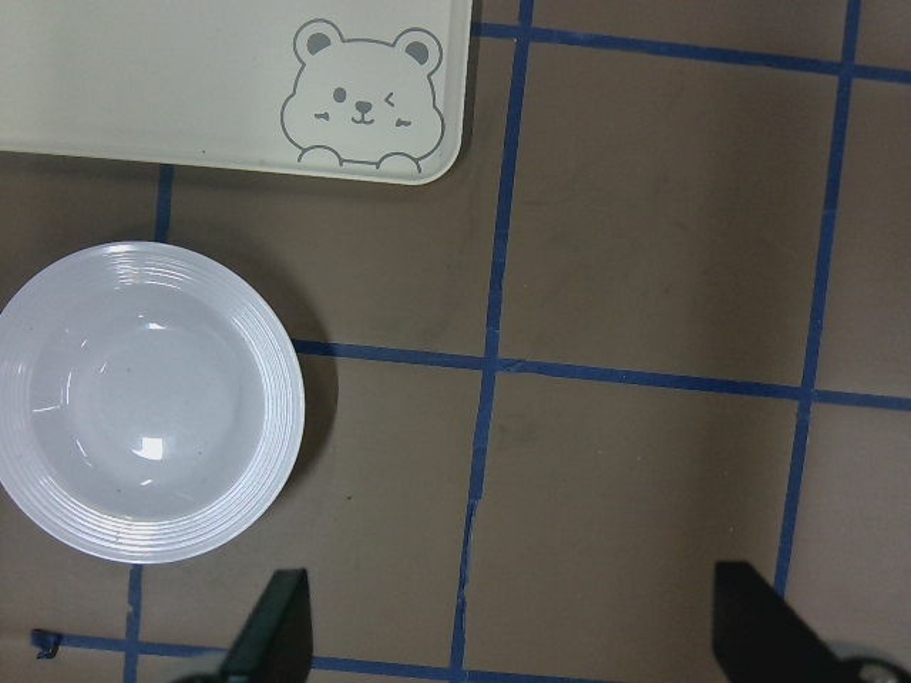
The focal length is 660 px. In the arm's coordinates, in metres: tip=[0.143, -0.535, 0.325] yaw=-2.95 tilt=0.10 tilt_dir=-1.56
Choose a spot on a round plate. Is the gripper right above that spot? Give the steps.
Round plate: pixel (153, 384)
Where the gripper would land: (468, 414)
Offset right in the picture ~ -0.230 m
Offset up in the picture ~ 0.028 m
Picture right, in the arm's axes = (cos(yaw), sin(yaw)) = (cos(-2.95), sin(-2.95)) = (-0.982, -0.190)
Picture up, in the arm's axes = (-sin(yaw), cos(yaw)) = (0.190, -0.982)
Move = offset right * picture right + offset up * picture up = -0.230 * (-0.982, -0.190) + 0.028 * (0.190, -0.982) = (0.231, 0.016) m
Target = tip + move = (0.143, -0.535) + (0.231, 0.016) = (0.374, -0.519) m
Distance to move = sqrt(0.231**2 + 0.016**2) = 0.232 m
Lined up (within 0.02 m)? 0.232 >= 0.02, so no
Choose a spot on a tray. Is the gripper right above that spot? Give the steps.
Tray: pixel (336, 88)
Where the gripper would land: (468, 414)
Offset right in the picture ~ -0.089 m
Offset up in the picture ~ 0.237 m
Picture right, in the arm's axes = (cos(yaw), sin(yaw)) = (cos(-2.95), sin(-2.95)) = (-0.982, -0.190)
Picture up, in the arm's axes = (-sin(yaw), cos(yaw)) = (0.190, -0.982)
Move = offset right * picture right + offset up * picture up = -0.089 * (-0.982, -0.190) + 0.237 * (0.190, -0.982) = (0.132, -0.216) m
Target = tip + move = (0.143, -0.535) + (0.132, -0.216) = (0.275, -0.751) m
Distance to move = sqrt(0.132**2 + (-0.216)**2) = 0.253 m
Lined up (within 0.02 m)? 0.253 >= 0.02, so no
